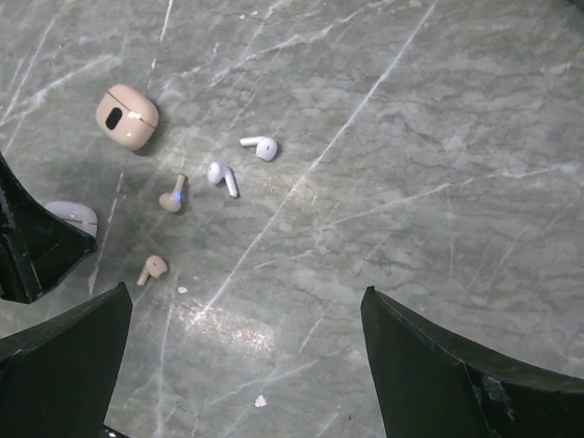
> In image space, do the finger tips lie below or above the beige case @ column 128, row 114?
Below.
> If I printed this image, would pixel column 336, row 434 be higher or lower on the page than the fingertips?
Lower.
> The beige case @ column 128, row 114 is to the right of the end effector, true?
no
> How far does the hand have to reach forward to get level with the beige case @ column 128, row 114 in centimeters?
Roughly 21 centimeters.
